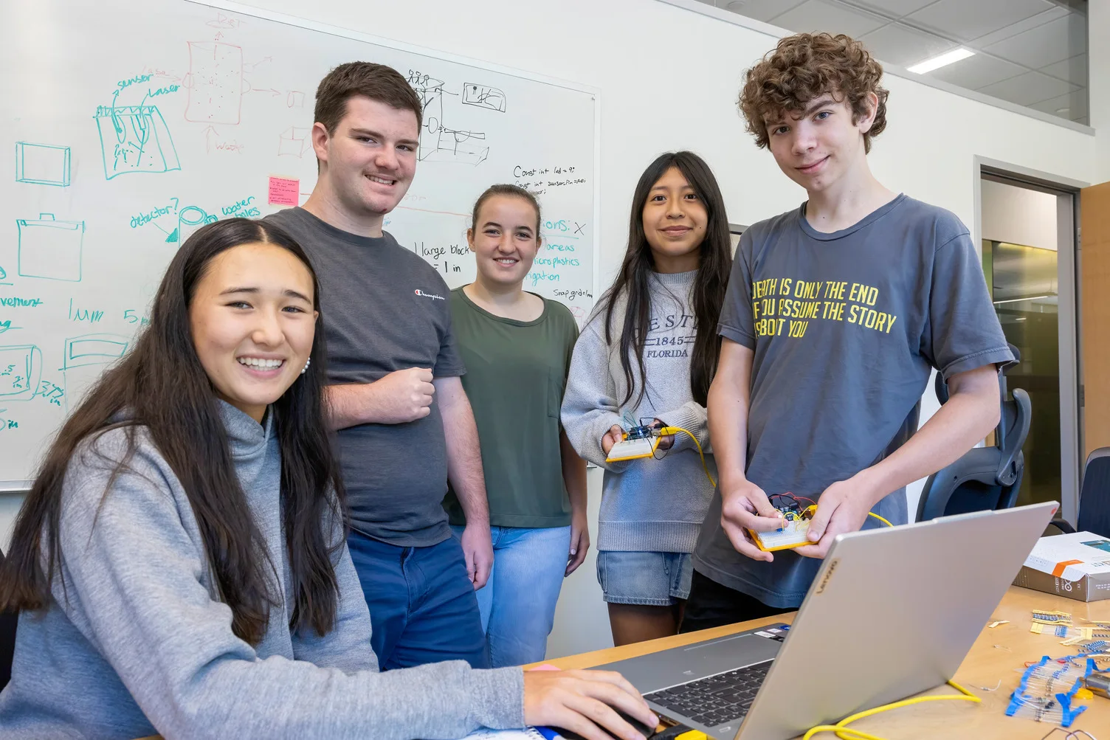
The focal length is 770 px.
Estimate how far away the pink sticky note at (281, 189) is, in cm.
233.4
